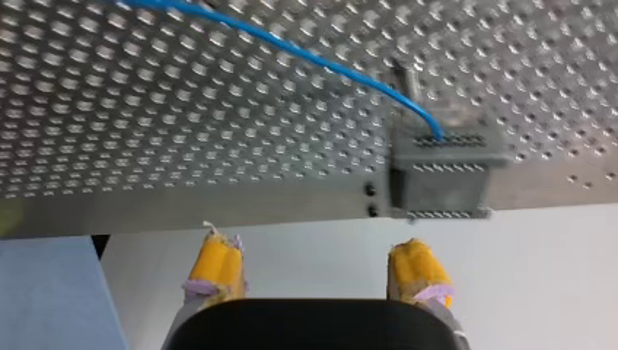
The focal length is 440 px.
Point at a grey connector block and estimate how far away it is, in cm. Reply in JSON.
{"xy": [440, 171], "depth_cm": 18.0}
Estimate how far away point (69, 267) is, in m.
0.67
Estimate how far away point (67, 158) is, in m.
0.38
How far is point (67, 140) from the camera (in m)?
0.36
